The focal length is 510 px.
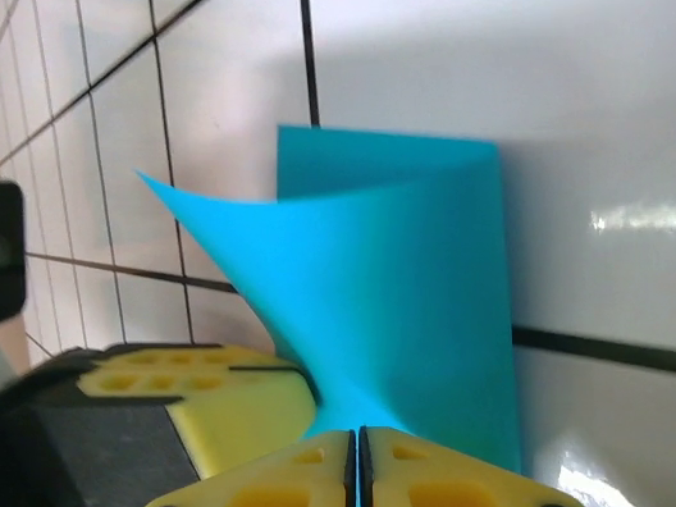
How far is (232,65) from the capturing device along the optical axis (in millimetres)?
163

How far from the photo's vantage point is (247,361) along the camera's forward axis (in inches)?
6.16

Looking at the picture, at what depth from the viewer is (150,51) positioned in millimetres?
212

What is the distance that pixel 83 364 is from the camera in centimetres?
15.4

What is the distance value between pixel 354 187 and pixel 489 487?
3.03 inches

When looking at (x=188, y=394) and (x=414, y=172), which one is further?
(x=188, y=394)

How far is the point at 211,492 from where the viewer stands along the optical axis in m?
0.067

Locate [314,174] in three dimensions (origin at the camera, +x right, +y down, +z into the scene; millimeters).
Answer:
(-6, -21, 136)

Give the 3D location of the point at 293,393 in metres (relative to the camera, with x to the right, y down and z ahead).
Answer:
(-0.013, 0.040, 0.144)

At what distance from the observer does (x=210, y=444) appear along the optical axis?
4.92 inches

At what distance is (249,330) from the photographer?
0.587ft

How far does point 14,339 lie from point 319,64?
25.70 inches

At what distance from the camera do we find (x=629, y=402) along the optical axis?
0.081 metres

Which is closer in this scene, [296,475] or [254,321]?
[296,475]

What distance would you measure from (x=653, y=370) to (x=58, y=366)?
6.13 inches

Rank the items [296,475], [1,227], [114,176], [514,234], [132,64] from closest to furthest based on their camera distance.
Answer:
1. [296,475]
2. [514,234]
3. [1,227]
4. [132,64]
5. [114,176]

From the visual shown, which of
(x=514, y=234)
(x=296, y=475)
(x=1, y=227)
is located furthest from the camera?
(x=1, y=227)

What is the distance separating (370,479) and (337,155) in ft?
0.265

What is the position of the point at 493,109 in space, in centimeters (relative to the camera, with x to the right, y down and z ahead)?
(2.9, -2.7, 9.4)

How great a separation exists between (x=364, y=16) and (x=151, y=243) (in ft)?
0.540

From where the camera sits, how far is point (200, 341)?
0.698ft

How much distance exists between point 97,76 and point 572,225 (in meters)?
0.263

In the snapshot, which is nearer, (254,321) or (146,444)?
(146,444)
